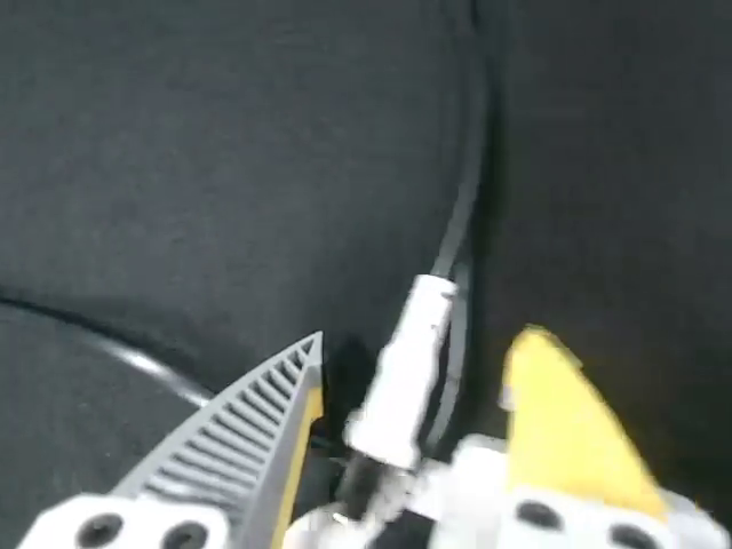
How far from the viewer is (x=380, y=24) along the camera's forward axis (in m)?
0.129

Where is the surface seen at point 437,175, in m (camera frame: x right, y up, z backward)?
(0.021, 0.023, -0.127)

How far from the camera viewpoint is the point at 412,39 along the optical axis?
0.127 metres

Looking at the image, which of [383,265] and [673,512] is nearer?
[673,512]

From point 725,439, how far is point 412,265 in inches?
3.03

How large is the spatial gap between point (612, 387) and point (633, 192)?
0.043 m

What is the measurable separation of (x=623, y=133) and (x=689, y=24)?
0.090ft

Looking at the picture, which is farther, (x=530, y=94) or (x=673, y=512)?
(x=530, y=94)

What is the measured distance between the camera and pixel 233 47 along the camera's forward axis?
0.442ft

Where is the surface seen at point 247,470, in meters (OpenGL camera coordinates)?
(-0.017, -0.034, -0.086)

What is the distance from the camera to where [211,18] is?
136 mm

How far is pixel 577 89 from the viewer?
0.117m

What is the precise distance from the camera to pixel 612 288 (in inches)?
4.53

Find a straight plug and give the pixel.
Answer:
(400, 379)

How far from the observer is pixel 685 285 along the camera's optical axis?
113 mm

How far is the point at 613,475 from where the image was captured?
0.273 feet
